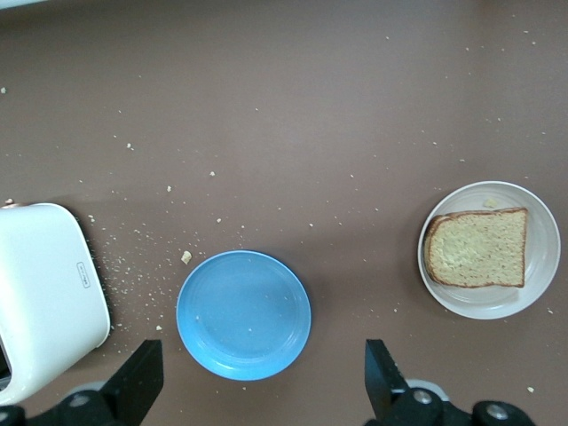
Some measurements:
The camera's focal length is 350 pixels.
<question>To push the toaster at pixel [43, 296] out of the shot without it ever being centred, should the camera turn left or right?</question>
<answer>Right</answer>
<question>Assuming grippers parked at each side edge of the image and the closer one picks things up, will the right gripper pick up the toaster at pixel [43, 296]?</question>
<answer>No</answer>
